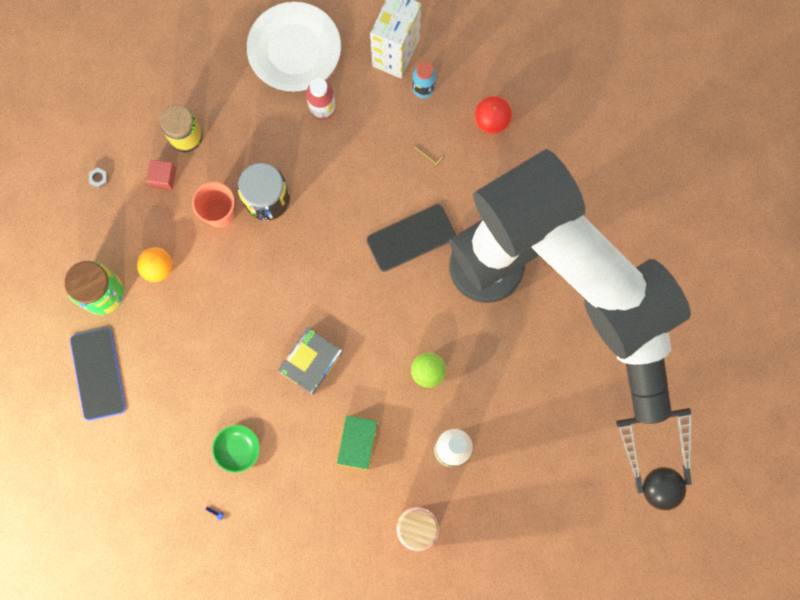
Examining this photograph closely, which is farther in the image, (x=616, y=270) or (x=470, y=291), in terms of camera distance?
(x=470, y=291)

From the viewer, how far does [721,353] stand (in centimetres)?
210.7

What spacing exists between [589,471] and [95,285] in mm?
933

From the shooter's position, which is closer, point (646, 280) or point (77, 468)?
point (646, 280)

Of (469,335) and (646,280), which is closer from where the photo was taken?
(646,280)

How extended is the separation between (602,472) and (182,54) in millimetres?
1107

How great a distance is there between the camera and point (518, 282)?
209.4 centimetres

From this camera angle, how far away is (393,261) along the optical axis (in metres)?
2.13

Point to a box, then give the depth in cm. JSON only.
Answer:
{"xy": [395, 35], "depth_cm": 203.7}

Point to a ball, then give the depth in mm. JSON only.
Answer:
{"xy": [664, 488], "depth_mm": 1764}

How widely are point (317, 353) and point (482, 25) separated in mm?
706

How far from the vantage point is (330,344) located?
208.1 cm

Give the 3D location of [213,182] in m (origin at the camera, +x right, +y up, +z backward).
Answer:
(-0.335, 0.211, -2.071)

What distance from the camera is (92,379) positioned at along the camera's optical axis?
2090mm

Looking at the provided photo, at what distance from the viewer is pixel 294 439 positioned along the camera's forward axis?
6.827ft

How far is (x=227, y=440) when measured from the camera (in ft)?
6.81

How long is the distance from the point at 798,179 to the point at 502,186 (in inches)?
34.73

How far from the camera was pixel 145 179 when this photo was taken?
216.0 cm

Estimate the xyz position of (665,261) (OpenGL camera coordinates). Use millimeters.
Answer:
(491, 71, -2135)
